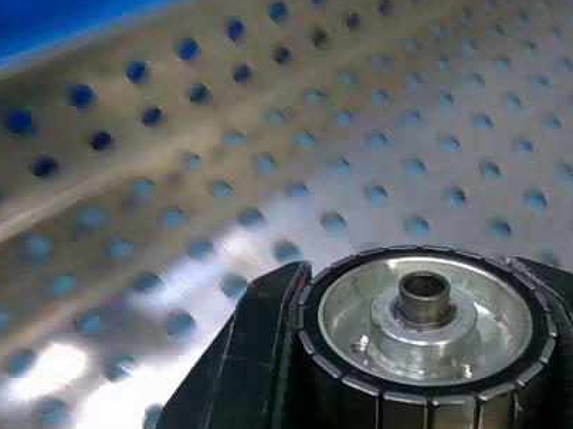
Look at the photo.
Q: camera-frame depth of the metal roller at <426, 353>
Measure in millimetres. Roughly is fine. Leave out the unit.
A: 70
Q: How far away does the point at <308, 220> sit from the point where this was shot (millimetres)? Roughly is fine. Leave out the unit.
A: 153
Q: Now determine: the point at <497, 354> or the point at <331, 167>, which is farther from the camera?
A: point at <331, 167>
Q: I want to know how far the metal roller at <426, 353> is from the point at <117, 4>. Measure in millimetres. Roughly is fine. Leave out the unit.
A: 114
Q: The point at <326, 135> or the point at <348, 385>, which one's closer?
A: point at <348, 385>
